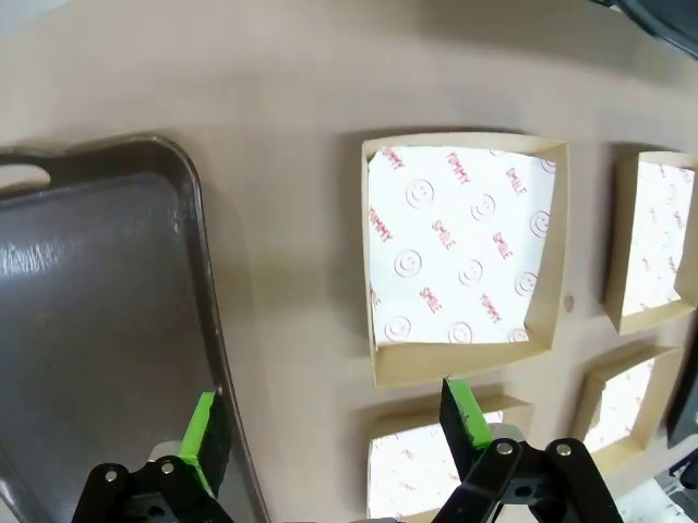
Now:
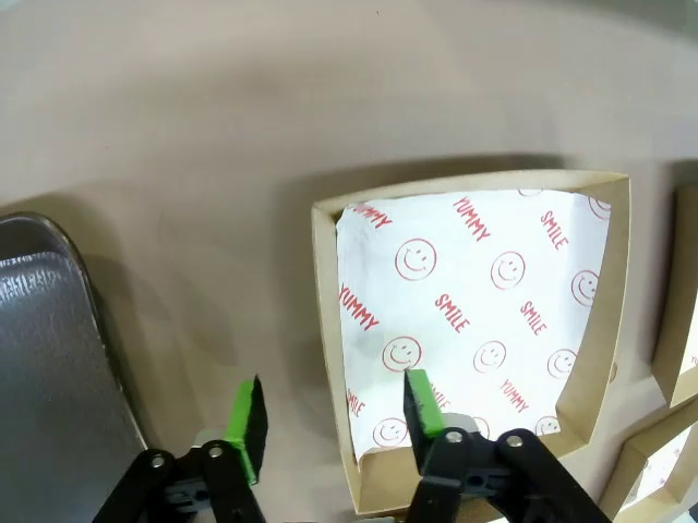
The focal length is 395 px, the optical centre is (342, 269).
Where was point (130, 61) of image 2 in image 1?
[231, 43]
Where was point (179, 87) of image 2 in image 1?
[267, 65]
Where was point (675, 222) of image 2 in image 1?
[616, 188]
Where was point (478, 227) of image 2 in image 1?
[462, 174]
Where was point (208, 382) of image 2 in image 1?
[266, 279]
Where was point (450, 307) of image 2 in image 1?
[442, 230]
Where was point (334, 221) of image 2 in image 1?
[367, 161]
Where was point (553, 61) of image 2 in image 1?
[518, 66]
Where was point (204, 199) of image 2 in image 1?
[280, 142]
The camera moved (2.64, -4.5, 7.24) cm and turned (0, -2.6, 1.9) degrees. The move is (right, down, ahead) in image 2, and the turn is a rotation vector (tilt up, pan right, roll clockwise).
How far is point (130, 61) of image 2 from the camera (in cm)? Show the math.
Same point in image 1: (231, 43)
Lens distortion: too large to triangulate
Depth by eye: about 12.9 cm
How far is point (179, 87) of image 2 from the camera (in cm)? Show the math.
Same point in image 1: (267, 65)
Lens distortion: too large to triangulate
Depth by eye: about 13.6 cm
